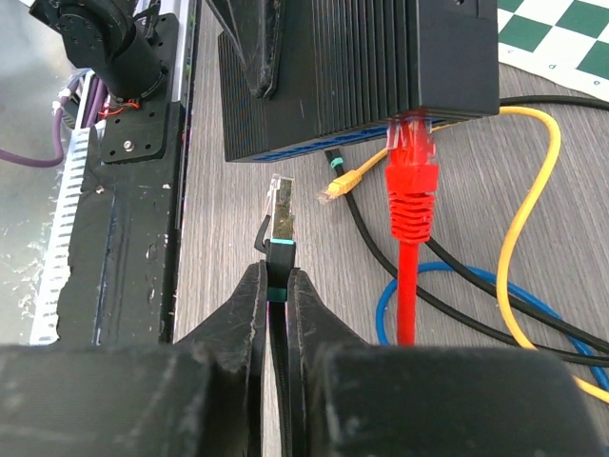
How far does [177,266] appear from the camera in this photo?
368 millimetres

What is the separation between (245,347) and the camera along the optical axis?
0.077 meters

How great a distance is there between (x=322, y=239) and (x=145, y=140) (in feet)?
0.698

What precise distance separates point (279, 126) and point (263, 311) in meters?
0.084

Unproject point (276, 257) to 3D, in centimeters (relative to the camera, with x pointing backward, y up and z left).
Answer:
(-13.2, -0.9, 0.9)

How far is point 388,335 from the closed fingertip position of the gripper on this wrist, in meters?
0.181

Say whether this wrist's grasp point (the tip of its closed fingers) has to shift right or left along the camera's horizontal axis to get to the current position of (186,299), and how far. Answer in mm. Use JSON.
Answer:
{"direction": "left", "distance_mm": 92}

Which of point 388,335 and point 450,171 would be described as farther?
point 450,171

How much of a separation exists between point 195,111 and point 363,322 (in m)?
0.274

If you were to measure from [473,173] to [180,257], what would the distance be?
0.851ft

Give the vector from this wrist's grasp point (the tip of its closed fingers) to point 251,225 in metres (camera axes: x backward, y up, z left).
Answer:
(-0.213, 0.020, 0.038)

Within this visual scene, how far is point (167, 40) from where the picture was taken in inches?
18.14

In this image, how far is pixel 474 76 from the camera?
0.344 ft

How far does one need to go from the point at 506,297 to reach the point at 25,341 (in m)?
0.391

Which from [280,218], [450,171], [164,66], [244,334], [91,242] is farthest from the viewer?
[164,66]

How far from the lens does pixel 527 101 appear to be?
13.92 inches

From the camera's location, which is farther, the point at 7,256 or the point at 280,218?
the point at 7,256

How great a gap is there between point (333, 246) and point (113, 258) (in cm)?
20.3

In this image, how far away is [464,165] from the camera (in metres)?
0.346

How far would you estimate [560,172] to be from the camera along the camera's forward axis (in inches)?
12.93

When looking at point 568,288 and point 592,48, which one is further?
point 592,48

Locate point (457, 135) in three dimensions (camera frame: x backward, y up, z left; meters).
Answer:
(-0.358, 0.080, -0.130)

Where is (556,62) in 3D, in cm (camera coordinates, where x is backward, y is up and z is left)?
(-36.5, 14.5, -21.9)

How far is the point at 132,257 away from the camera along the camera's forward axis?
370mm

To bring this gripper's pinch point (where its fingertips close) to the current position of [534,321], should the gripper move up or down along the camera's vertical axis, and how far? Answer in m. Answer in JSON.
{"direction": "down", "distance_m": 0.047}

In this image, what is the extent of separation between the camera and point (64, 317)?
1.169 feet

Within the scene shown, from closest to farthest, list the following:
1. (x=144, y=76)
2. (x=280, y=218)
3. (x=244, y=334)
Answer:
1. (x=244, y=334)
2. (x=280, y=218)
3. (x=144, y=76)
